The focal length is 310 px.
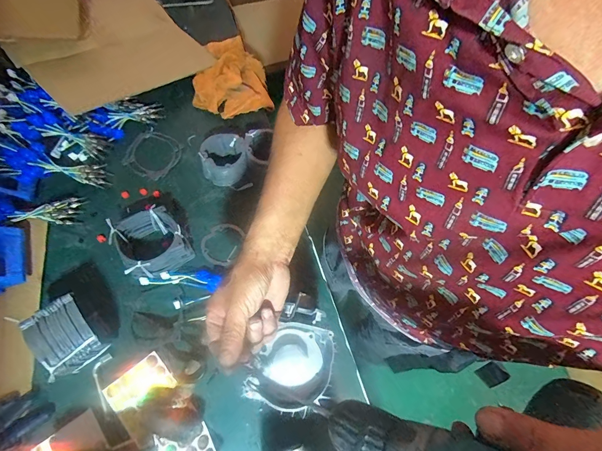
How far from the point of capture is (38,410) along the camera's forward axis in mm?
521

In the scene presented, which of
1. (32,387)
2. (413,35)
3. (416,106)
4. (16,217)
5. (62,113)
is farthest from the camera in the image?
(62,113)

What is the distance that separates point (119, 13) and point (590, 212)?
3.567 ft

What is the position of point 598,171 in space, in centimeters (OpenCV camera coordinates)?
(14.5, -2.7, 14.8)

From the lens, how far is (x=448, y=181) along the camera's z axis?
203 mm

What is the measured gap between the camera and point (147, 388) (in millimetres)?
557

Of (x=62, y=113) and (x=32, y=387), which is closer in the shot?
(x=32, y=387)

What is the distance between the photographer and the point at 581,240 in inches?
6.94

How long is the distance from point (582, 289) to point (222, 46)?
994mm

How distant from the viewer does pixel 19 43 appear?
674mm

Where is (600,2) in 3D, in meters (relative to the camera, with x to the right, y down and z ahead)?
(0.126, -0.094, 0.128)

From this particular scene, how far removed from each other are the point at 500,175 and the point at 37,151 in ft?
2.747

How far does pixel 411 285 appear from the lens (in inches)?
12.78

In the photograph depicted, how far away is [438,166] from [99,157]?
78.4 cm

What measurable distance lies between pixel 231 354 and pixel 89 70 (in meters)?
0.910

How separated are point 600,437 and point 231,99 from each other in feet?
2.802

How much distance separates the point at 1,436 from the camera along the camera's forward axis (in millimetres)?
492

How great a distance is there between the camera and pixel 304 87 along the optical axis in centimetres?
33.7

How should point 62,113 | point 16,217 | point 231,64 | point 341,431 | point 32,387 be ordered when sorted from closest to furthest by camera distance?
point 341,431
point 32,387
point 16,217
point 62,113
point 231,64

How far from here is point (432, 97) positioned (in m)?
0.178

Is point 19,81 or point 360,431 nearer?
point 360,431

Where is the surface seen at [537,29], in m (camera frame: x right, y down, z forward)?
(0.112, -0.093, 0.145)

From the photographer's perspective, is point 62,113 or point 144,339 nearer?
point 144,339
